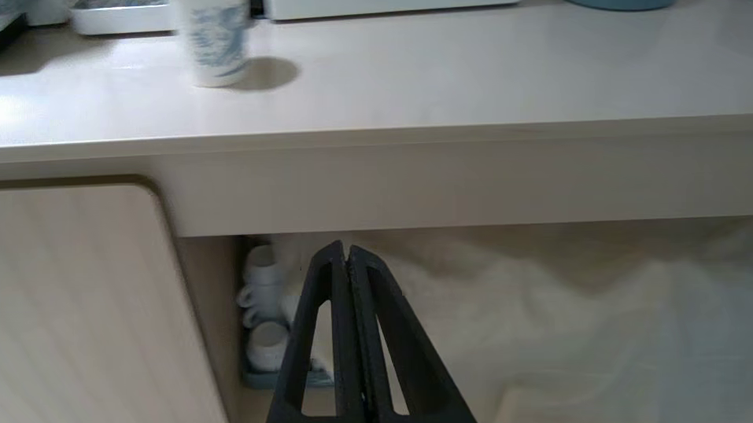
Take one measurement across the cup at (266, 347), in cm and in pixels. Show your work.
Real span ~ 7.7 cm
Opposite edges: (261, 371), (272, 322)
Span in pixels = sqrt((272 - 261)**2 + (371 - 322)**2) = 50 px
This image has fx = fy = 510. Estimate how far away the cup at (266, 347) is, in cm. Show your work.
Distance = focal length * real span / span in pixels = 510 * 7.7 / 50 = 78.5 cm
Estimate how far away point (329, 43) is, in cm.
51.4
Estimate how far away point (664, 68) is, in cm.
44.0
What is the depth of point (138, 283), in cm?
49.6
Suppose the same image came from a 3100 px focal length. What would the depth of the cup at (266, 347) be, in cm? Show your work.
Distance = focal length * real span / span in pixels = 3100 * 7.7 / 50 = 477.4 cm
